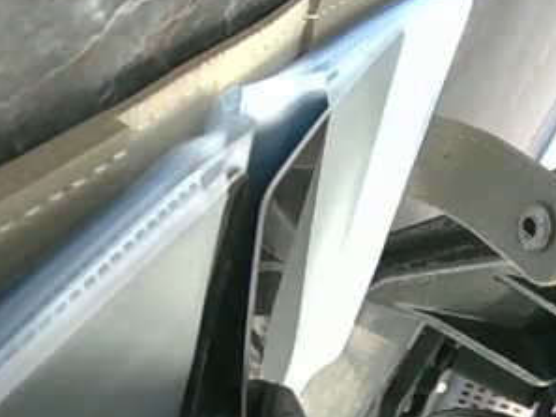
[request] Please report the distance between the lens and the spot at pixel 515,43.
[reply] roughly 29.4 cm
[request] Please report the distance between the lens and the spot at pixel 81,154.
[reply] roughly 7.4 cm
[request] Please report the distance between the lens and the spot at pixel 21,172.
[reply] roughly 6.9 cm
